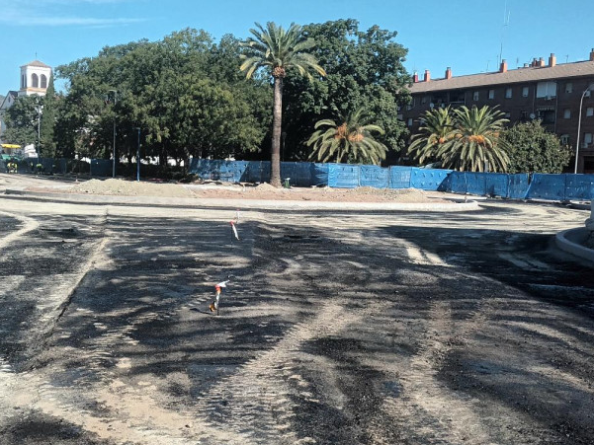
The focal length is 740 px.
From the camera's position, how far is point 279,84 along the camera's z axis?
48684 mm

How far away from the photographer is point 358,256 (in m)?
14.1

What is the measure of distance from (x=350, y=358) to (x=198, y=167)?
58.8 meters

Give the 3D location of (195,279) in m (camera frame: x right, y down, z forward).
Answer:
(-1.44, 0.81, 10.39)

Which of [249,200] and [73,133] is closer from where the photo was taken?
[249,200]

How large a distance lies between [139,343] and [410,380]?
8.12ft

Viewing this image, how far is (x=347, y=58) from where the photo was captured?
64.0 metres

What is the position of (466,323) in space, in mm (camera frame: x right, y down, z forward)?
(1855, 1103, 8181)

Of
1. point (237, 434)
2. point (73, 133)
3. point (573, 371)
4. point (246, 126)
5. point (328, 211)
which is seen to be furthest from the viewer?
point (73, 133)

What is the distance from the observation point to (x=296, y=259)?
523 inches

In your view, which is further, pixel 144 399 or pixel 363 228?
pixel 363 228

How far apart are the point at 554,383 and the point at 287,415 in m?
2.33

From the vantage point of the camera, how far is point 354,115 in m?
61.6

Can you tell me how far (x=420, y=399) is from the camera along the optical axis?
5.32 m

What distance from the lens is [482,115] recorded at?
65.7 meters

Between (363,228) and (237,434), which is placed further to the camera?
(363,228)

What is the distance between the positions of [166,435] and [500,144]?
67438 mm

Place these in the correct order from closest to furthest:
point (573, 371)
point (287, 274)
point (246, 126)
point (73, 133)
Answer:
1. point (573, 371)
2. point (287, 274)
3. point (246, 126)
4. point (73, 133)

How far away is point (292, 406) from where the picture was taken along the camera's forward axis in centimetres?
504

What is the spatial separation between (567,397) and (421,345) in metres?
1.71

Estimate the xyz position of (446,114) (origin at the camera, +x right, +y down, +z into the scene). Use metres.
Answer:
(13.52, -9.80, 67.97)

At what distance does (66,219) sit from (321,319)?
14.5 meters

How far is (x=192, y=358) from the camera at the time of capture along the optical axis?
20.4 feet
